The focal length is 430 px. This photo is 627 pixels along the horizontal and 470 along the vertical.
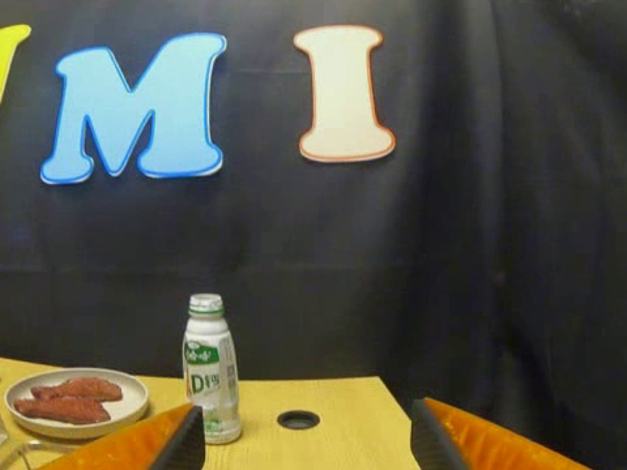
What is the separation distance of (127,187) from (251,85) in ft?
0.94

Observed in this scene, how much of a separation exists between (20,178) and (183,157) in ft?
1.05

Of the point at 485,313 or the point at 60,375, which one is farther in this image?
the point at 485,313

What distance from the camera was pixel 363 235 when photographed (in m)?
0.70

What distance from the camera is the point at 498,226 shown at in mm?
726

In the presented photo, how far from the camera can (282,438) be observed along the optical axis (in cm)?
45.0

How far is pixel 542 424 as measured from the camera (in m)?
0.56

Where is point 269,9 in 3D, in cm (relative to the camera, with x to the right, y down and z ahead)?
(-8.3, -48.7, 70.1)

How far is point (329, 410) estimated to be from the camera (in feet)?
1.76

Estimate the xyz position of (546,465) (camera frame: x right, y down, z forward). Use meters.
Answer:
(0.063, 0.071, 0.086)

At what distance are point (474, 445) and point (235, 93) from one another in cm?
69.8

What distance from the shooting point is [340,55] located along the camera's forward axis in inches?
27.74

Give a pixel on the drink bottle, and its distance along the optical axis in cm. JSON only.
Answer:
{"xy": [210, 368], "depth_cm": 41.8}

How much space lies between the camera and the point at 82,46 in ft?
2.15

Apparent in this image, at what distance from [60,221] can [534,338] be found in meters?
0.83

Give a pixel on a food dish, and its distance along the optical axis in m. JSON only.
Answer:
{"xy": [77, 401], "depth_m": 0.458}

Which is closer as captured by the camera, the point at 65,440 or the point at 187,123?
the point at 65,440

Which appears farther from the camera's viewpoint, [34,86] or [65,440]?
[34,86]

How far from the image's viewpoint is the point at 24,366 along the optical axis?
23.55 inches
